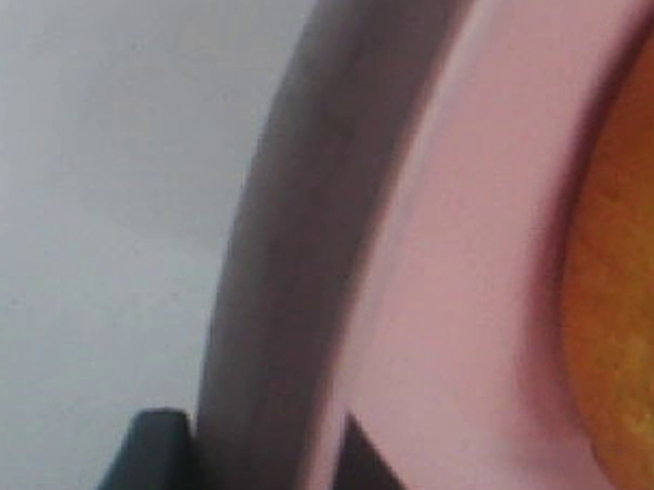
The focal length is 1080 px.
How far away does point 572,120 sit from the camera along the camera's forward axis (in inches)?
6.11

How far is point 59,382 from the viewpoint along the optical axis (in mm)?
266

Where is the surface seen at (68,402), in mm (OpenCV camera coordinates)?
(-65, 40, 270)

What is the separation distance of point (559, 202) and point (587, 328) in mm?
18

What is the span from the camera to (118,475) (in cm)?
9.7

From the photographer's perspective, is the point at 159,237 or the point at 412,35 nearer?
the point at 412,35

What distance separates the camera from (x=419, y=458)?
5.63 inches

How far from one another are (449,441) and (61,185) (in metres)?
0.131

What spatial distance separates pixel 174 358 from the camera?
288mm

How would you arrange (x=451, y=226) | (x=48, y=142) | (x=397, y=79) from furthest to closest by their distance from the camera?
(x=48, y=142), (x=451, y=226), (x=397, y=79)

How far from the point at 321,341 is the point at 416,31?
2.5 centimetres

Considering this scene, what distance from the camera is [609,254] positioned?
157 millimetres

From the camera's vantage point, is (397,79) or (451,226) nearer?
(397,79)

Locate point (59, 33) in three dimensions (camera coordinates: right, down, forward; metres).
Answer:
(-0.058, -0.046, 0.230)

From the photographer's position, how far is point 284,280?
90mm

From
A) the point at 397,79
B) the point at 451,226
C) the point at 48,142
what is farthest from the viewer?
the point at 48,142

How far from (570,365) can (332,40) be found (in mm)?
86

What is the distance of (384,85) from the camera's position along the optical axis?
0.084 m

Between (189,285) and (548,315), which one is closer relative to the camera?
(548,315)

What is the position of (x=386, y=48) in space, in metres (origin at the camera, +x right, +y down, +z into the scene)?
(0.005, -0.015, 0.085)

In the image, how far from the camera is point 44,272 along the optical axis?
251mm

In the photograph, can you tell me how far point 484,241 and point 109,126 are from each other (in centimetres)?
12.7
